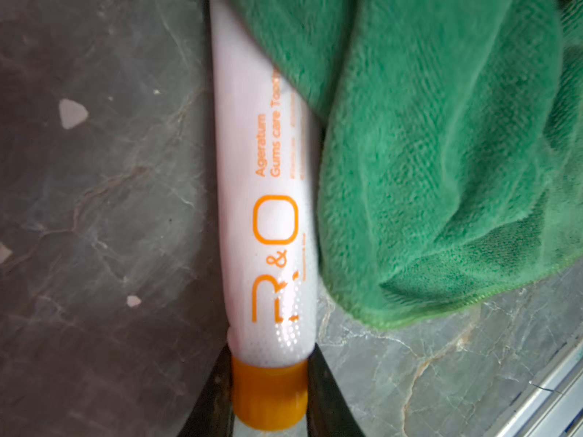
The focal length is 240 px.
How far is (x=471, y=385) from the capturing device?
0.143 meters

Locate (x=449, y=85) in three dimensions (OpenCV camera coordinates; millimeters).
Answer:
(52, -42, 87)

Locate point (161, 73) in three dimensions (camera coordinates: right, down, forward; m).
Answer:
(-0.046, -0.048, 0.082)

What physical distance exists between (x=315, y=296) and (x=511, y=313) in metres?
0.131

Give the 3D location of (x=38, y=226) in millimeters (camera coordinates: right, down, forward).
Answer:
(-84, 2, 74)

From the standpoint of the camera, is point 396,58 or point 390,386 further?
point 390,386

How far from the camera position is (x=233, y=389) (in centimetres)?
8.2

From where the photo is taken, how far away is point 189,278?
0.091 meters

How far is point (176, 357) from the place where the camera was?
3.60 inches

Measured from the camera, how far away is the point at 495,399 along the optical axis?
0.150m

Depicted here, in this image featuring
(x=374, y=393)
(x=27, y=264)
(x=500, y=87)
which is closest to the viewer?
(x=27, y=264)

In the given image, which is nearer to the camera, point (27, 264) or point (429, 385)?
point (27, 264)

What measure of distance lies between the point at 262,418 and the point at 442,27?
0.132 m

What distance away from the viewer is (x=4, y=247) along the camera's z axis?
0.233 feet

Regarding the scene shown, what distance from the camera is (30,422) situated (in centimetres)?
7.7

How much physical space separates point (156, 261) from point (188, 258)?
1.1 centimetres

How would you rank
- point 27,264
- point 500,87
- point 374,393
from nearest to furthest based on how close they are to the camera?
point 27,264
point 500,87
point 374,393

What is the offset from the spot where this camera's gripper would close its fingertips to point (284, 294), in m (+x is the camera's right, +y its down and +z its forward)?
(0.006, -0.027, -0.016)

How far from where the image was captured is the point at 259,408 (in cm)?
7.9

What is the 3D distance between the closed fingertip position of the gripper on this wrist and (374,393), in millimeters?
63

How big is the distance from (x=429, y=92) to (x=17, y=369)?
16.4 centimetres

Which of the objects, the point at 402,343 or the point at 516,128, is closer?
the point at 516,128

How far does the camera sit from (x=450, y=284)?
11.6 centimetres

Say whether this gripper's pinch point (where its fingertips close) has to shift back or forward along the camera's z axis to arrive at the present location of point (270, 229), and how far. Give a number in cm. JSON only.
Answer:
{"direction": "back", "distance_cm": 1.8}

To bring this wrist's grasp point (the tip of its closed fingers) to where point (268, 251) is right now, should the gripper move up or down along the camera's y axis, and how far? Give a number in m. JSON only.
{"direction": "up", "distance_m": 0.040}

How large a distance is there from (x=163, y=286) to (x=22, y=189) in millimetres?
54

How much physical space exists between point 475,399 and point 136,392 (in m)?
0.172
